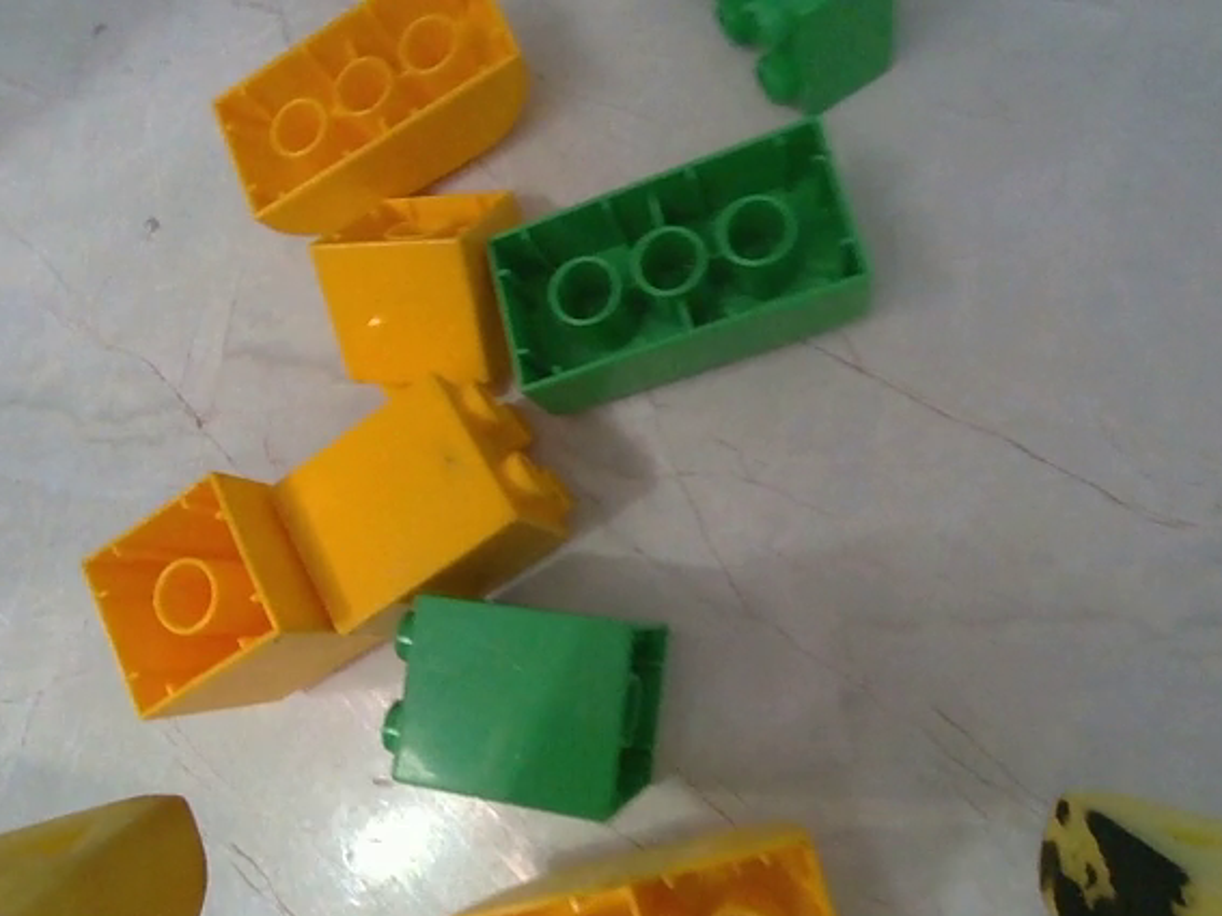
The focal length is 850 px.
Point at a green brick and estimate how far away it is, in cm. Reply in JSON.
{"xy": [824, 48], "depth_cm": 15.1}
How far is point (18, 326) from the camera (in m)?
0.22
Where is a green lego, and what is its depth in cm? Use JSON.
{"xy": [526, 710], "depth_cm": 13.7}
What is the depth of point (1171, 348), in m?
0.15
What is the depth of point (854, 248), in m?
0.14
